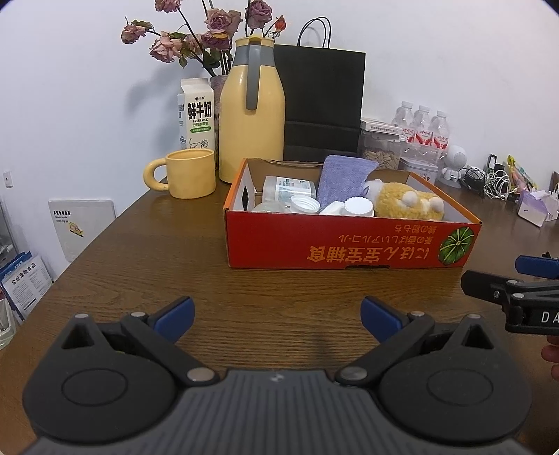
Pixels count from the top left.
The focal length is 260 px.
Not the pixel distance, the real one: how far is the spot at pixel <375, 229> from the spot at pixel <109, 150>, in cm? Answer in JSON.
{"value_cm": 89}
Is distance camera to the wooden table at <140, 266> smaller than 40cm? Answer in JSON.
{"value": true}
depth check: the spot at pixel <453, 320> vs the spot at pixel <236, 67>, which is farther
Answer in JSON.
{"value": "spot at pixel <236, 67>"}
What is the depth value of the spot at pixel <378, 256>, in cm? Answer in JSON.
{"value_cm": 28}
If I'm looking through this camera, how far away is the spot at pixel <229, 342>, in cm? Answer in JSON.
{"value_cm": 20}
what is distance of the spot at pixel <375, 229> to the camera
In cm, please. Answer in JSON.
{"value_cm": 26}
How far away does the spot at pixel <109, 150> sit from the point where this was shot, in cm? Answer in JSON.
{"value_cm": 74}
